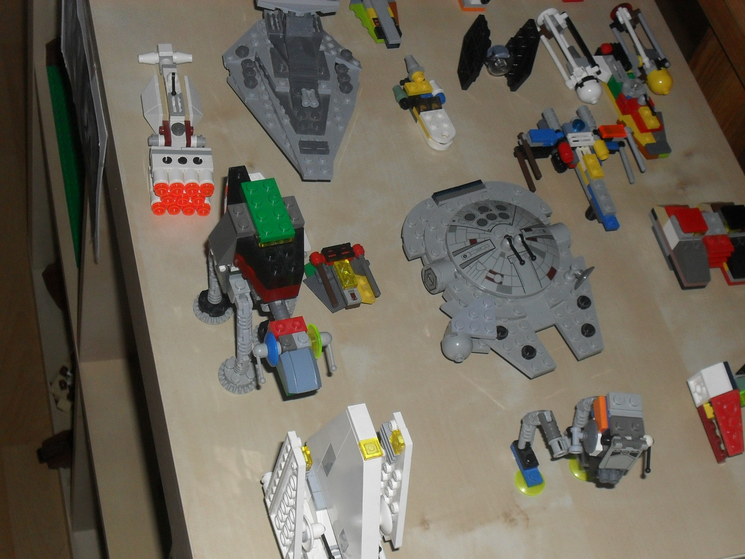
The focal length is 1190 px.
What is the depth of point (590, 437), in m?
0.567
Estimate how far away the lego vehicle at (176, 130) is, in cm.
66.0
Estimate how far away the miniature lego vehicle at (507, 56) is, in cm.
72.5
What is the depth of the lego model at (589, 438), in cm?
58.7
